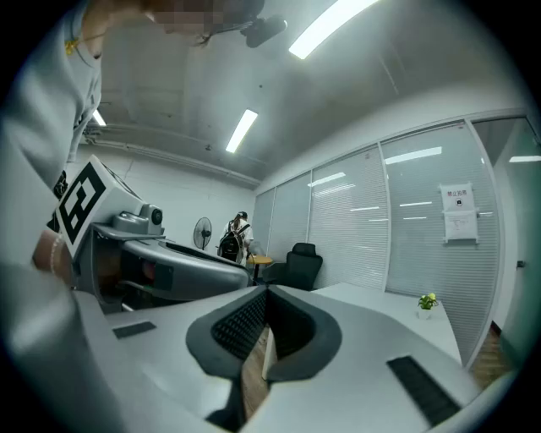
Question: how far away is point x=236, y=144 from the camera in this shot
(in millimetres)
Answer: Around 2072 mm

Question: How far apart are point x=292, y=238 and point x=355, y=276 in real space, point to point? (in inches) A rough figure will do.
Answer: Around 43 in

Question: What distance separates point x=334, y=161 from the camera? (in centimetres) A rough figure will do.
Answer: Around 158 cm

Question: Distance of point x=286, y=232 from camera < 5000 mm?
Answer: Yes

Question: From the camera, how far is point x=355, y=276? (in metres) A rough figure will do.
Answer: Around 1.13 m

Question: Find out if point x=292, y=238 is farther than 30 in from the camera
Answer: Yes

